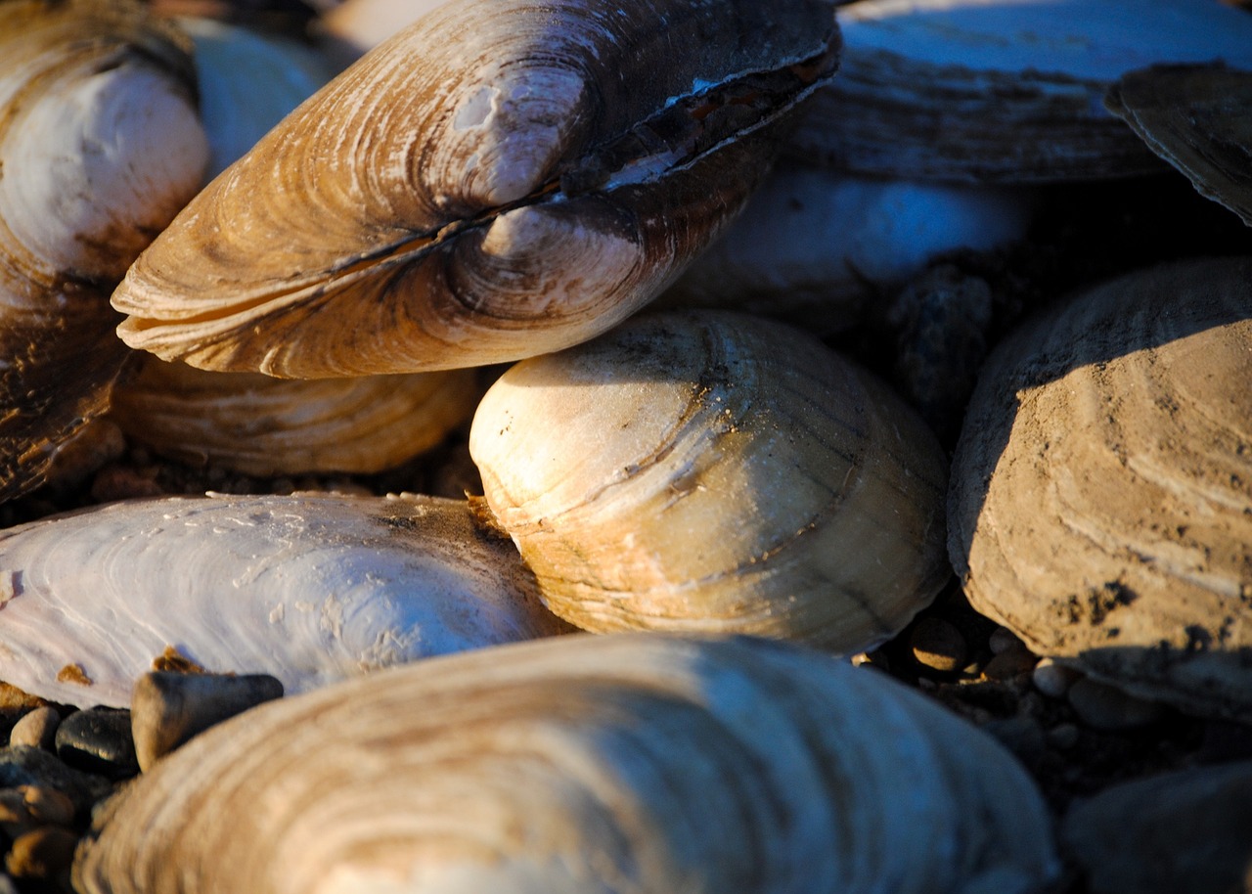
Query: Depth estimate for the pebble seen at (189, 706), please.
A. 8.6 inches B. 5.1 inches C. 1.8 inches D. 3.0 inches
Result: B
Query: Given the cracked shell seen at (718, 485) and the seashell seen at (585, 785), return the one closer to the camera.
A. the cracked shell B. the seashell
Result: B
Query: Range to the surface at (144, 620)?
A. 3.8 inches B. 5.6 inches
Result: B
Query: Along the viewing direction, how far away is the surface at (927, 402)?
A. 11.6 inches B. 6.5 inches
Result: B
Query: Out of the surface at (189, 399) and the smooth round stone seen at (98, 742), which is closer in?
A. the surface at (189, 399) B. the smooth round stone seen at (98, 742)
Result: B
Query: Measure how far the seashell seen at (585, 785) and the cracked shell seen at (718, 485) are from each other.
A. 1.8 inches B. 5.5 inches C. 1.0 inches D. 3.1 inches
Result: A
